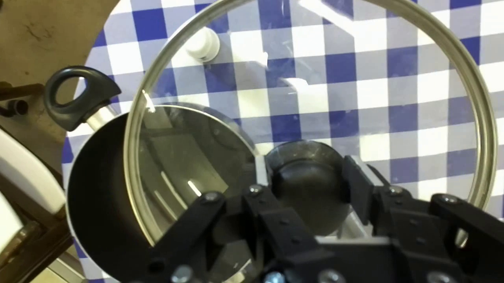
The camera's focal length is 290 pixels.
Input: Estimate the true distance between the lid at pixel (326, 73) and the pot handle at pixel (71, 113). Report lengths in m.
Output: 0.334 m
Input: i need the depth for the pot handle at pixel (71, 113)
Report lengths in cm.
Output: 33.1 cm
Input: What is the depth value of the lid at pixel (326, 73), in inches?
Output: 16.6 in
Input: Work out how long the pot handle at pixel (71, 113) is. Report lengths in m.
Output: 0.080 m
